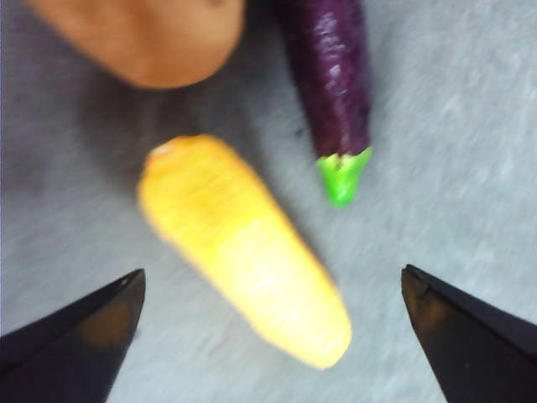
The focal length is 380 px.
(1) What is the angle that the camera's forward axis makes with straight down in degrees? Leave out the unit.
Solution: 21
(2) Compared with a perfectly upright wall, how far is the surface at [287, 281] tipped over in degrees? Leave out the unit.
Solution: 80
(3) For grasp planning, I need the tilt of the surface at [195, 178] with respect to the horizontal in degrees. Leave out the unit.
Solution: 21
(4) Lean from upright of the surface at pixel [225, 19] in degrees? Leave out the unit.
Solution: 56
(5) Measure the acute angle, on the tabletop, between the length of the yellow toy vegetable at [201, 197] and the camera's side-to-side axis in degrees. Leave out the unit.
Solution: 50
